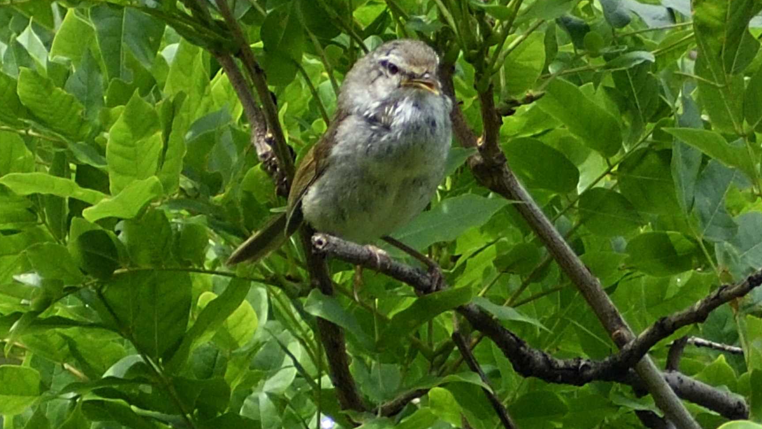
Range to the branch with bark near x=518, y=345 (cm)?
Maybe 59.7 centimeters.
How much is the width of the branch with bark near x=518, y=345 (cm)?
1.0 centimeters wide.
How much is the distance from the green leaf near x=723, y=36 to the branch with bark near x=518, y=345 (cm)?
They're about 12.6 centimeters apart.
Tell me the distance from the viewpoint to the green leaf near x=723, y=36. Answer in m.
It's 0.566 meters away.
